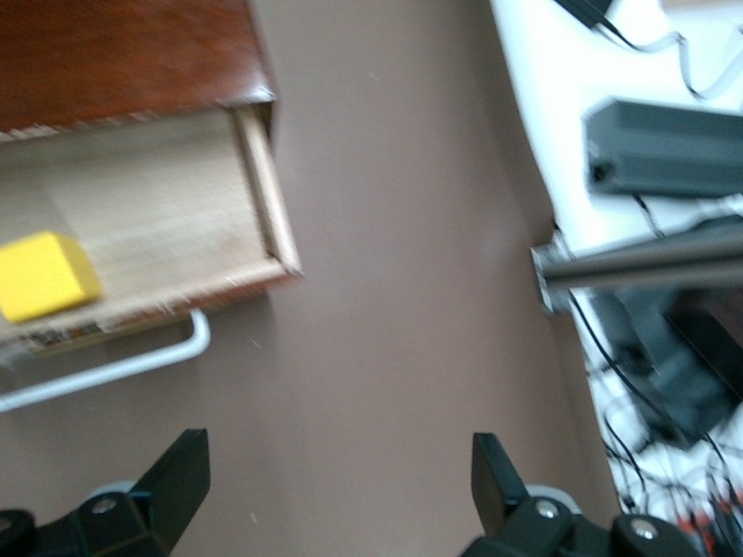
Question: Give the along-axis distance from the fingertip plane to the block.
A: 116.9 cm
B: 59.3 cm
C: 30.0 cm
D: 15.2 cm
Answer: D

Question: Is the tray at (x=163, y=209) beyond where the jaws end up after a 10 cm advance along their pointing direction?
A: No
B: Yes
Answer: B

Question: Would the gripper have to move left or right to meet the block?
A: left
B: right
Answer: A

Question: What depth would a depth sensor at the camera report for the handle?
A: 22.8 cm
B: 33.6 cm
Answer: B

Question: Determine the lateral and vertical displacement of the end effector required to align it with the tray in the tool frame.
A: 16.2 cm to the right and 9.4 cm up
B: 16.2 cm to the right and 9.4 cm down
C: 16.2 cm to the left and 9.4 cm down
D: 16.2 cm to the left and 9.4 cm up
Answer: D

